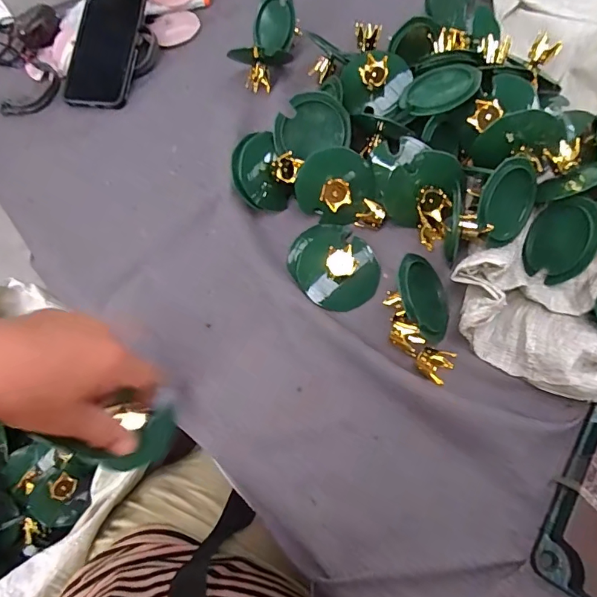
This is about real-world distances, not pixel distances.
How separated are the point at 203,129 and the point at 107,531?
44.6 cm

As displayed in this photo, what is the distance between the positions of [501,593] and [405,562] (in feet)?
0.214

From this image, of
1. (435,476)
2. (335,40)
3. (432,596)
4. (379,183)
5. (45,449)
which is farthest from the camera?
(45,449)

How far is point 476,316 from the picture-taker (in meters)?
0.355

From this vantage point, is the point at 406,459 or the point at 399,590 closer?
the point at 399,590

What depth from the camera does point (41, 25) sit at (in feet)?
1.946

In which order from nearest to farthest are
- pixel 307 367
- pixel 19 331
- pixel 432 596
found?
pixel 19 331 < pixel 432 596 < pixel 307 367

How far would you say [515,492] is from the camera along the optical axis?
1.090ft

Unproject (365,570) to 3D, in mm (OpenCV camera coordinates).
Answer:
(48, 193, 321)

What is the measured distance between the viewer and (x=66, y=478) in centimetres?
54.5

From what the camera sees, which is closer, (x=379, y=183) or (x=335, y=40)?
(x=379, y=183)

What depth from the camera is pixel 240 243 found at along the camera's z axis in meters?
0.447

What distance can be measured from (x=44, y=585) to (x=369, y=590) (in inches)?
13.40

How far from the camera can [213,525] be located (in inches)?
17.41

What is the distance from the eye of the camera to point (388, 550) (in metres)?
0.324

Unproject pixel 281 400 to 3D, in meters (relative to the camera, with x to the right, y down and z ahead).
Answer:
(-0.014, 0.087, 0.384)

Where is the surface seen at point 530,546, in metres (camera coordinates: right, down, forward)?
(0.165, 0.176, 0.317)

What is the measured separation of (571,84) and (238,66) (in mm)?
380

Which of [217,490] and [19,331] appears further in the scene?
[217,490]

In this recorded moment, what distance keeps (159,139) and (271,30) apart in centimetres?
19.3

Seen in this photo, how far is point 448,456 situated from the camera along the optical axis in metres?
0.346

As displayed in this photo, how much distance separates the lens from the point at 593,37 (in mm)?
459

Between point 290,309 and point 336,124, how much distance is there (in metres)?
0.189
